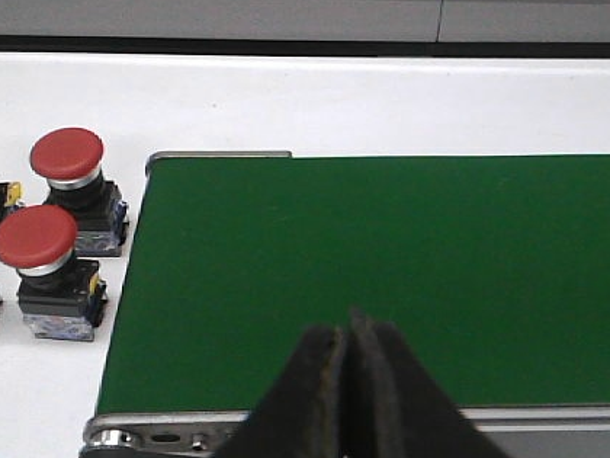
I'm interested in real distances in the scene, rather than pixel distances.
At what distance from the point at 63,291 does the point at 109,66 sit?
247mm

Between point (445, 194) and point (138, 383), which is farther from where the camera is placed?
point (445, 194)

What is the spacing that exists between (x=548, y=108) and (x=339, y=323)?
0.288 m

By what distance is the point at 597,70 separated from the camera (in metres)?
0.544

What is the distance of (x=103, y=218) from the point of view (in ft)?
1.354

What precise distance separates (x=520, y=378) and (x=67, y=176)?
247mm

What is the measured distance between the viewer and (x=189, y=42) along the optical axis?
571 millimetres

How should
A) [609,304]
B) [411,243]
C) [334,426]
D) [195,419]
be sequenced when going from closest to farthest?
[334,426]
[195,419]
[609,304]
[411,243]

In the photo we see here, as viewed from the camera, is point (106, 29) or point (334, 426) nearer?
point (334, 426)

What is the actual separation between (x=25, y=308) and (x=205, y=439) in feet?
0.451

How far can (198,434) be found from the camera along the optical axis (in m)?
0.297

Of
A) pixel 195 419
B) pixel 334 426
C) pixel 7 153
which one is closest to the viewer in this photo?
pixel 334 426

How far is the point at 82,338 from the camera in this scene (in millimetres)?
395

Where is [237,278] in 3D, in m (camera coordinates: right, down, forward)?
(-0.032, 0.023, 0.340)

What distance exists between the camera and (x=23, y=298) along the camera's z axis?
37.4 centimetres

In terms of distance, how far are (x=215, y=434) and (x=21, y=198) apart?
24.7cm

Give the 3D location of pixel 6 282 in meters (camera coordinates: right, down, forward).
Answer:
(-0.172, 0.031, 0.425)

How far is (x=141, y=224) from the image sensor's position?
36.4cm

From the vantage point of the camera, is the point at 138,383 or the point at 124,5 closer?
the point at 138,383

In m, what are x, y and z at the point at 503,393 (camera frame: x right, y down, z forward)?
(0.083, 0.068, 0.296)

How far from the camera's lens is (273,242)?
0.354 meters

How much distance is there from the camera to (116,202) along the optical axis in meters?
0.429

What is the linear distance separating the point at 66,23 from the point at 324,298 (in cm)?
35.9
